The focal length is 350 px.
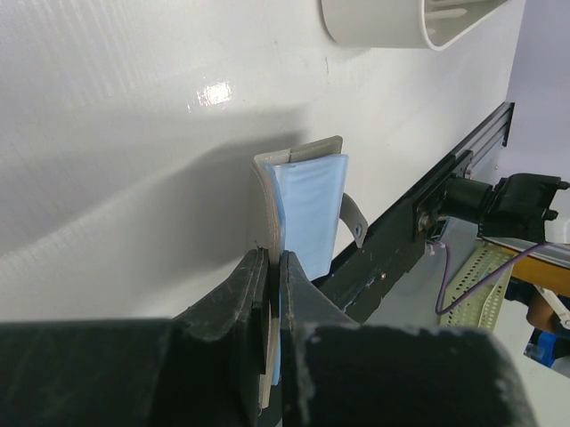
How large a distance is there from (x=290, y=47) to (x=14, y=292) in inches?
8.33

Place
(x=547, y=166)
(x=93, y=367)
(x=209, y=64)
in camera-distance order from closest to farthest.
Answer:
(x=93, y=367) → (x=209, y=64) → (x=547, y=166)

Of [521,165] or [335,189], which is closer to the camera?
[335,189]

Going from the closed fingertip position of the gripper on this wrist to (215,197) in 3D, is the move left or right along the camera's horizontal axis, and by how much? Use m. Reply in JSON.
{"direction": "left", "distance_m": 0.043}

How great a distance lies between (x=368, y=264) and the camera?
0.430m

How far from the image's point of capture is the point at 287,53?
0.770ft

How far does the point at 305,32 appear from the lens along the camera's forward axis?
0.240 metres

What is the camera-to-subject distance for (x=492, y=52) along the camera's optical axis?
0.524 metres

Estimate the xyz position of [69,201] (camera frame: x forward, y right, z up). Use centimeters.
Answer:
(16.6, -10.5, 0.7)

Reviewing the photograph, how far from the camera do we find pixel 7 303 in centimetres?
16.0

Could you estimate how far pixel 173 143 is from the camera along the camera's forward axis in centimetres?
19.5

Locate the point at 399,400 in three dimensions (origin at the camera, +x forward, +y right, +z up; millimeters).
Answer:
(30, 10, -16)

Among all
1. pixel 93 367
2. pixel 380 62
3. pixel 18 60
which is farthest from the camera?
pixel 380 62

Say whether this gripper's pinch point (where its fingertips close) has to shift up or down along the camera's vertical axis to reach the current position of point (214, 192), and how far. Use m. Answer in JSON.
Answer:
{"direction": "up", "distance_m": 0.032}

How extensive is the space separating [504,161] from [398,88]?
21.43 inches

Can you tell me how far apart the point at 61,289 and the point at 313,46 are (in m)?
0.222

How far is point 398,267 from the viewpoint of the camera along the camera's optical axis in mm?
507

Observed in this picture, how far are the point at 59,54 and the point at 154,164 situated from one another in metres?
0.065

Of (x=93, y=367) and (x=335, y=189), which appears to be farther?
(x=335, y=189)

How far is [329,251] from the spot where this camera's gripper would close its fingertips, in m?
0.105

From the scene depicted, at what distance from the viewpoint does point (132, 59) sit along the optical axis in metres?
0.166

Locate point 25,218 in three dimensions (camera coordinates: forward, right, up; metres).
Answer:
(0.155, -0.119, -0.001)

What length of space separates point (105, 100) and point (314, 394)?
0.175 m

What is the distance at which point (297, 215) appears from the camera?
213 millimetres

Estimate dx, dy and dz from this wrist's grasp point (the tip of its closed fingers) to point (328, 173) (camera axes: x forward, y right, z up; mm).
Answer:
(67, 29, 43)

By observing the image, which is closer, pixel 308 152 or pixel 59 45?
pixel 59 45
